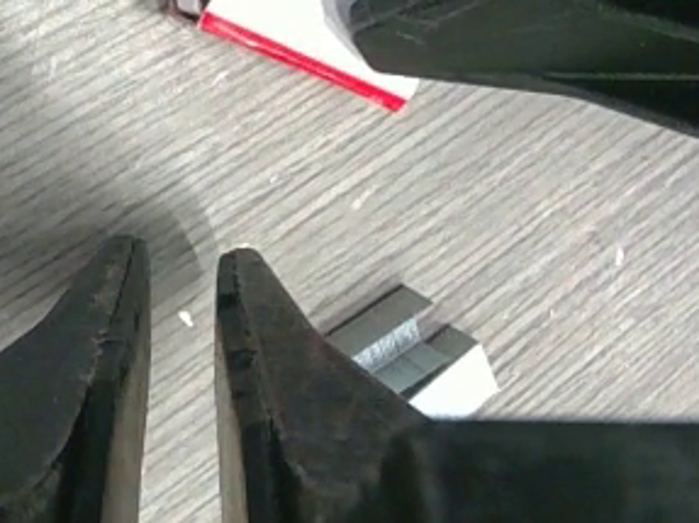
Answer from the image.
farther from camera (pixel 312,215 vs pixel 110,263):
pixel 312,215
pixel 230,322 observed depth:
11.3 centimetres
farther of pixel 471,132 and pixel 32,424:
pixel 471,132
pixel 149,480 distance to camera:
16.6 centimetres
pixel 13,152 depth value:
13.3 centimetres
